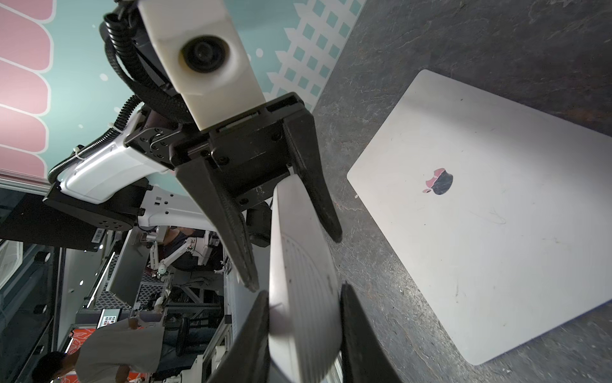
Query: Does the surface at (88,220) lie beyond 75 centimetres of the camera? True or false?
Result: false
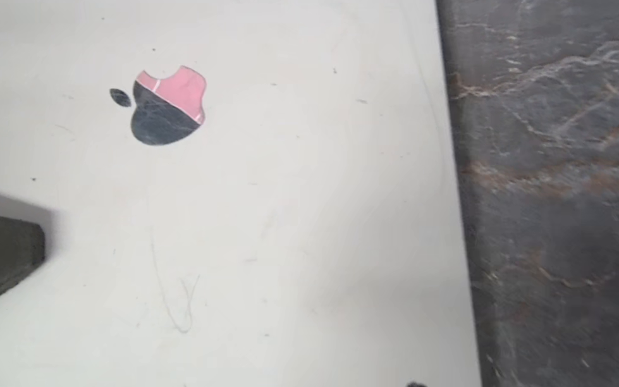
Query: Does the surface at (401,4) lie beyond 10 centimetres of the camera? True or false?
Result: true
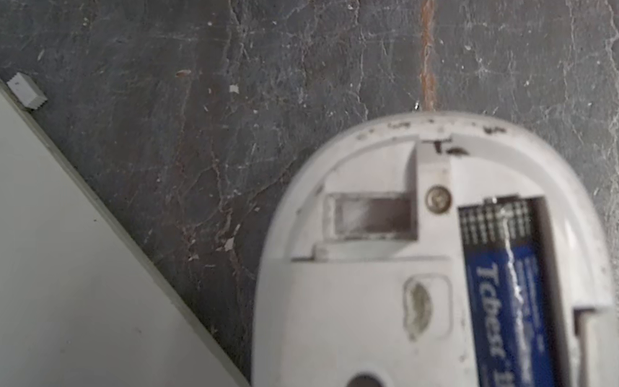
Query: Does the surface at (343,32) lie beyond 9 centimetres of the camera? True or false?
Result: true
